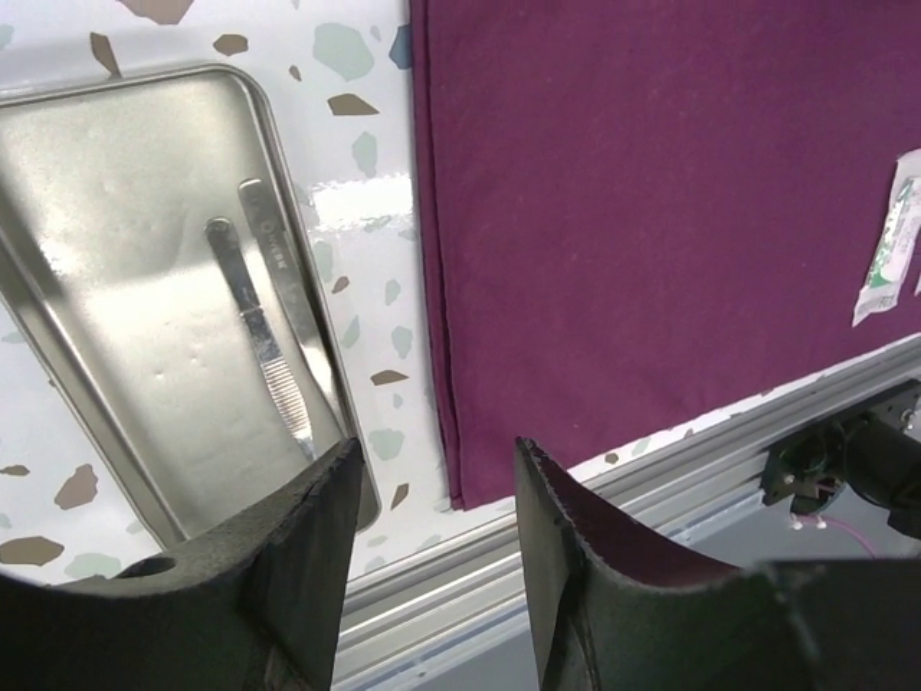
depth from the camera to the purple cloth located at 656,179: 0.278 m
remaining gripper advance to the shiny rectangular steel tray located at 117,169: 0.084 m
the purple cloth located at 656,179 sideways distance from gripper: right: 0.103 m
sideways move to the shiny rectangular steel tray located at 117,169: left: 0.105 m
